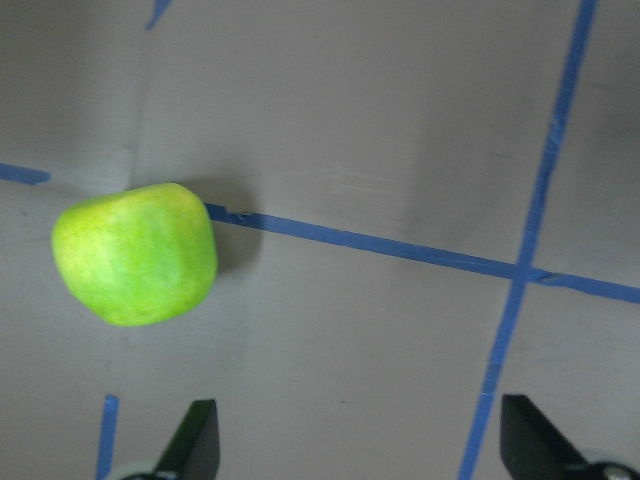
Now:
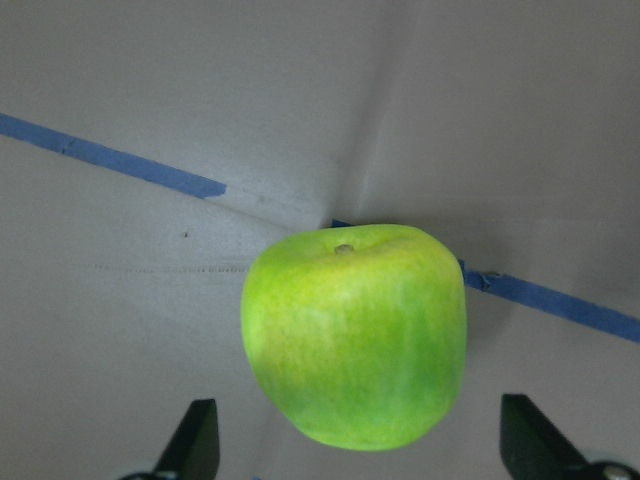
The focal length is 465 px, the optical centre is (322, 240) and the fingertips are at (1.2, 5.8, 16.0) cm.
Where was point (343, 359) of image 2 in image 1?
[111, 258]
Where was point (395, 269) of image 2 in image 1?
[138, 200]
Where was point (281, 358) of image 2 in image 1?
[74, 264]
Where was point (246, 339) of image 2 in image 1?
[56, 260]
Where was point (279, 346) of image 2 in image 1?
[72, 257]
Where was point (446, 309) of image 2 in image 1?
[178, 223]
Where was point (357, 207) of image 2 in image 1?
[143, 177]
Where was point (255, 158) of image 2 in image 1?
[69, 151]
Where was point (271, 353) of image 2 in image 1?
[68, 263]
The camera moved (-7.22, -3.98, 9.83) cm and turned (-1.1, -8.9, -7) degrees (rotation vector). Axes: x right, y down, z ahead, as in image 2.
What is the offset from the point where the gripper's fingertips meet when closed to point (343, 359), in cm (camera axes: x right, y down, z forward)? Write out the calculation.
Match in image 1: (111, 258)
Lens distortion: small
Without the rotation = (111, 258) rotated by (1.1, 8.9, 7) degrees = (193, 228)
Shift in x = 193 - 343 = -150 px
Pixels from centre = 193 - 322 = -129 px
Depth = (focal length · move right - pixels from centre · move ahead) / shift = (465 · (-7.22) - (-129) · 9.83) / (-150) = (-3357.3 - (-1268.07)) / (-150) = -2089.23 / (-150) = 13.9 cm
Right of the camera = (x - centre x) · depth / focal length = (343 - 322) · 13.9 / 465 = 0.6 cm
Down from the camera = (y - centre y) · depth / focal length = (359 - 240) · 13.9 / 465 = 3.6 cm
Offset = (right, down, depth) - fingertips = (0.6, 3.6, 13.9) - (1.2, 5.8, 16.0) = (-0.6, -2.2, -2.1) cm
Between the fingers? no
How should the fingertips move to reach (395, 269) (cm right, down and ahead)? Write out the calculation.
Match in image 1: (138, 200)
Lens distortion: small
Without the rotation = (138, 200) rotated by (1.1, 8.9, 7) degrees = (223, 176)
Shift in x = 223 - 395 = -172 px
Pixels from centre = 223 - 322 = -99 px
Depth = (focal length · move right - pixels from centre · move ahead) / shift = (465 · (-7.22) - (-99) · 9.83) / (-172) = (-3357.3 - (-973.17)) / (-172) = -2384.13 / (-172) = 13.9 cm
Right of the camera = (x - centre x) · depth / focal length = (395 - 322) · 13.9 / 465 = 2.2 cm
Down from the camera = (y - centre y) · depth / focal length = (269 - 240) · 13.9 / 465 = 0.9 cm
Offset = (right, down, depth) - fingertips = (2.2, 0.9, 13.9) - (1.2, 5.8, 16.0) = (1.0, -4.9, -2.1) cm
Between the fingers? no
